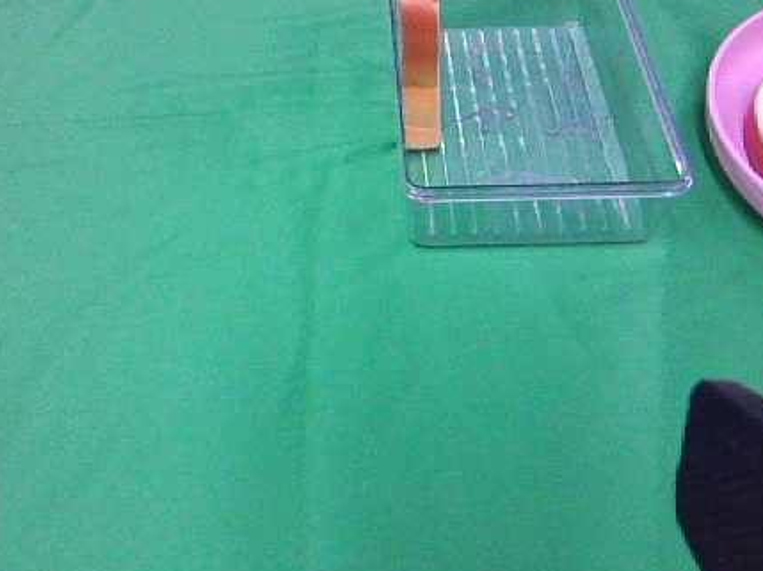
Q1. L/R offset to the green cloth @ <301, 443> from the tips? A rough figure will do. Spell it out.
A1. One centimetre to the left.

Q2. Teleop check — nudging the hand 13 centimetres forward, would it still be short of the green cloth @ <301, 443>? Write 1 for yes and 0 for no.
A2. 1

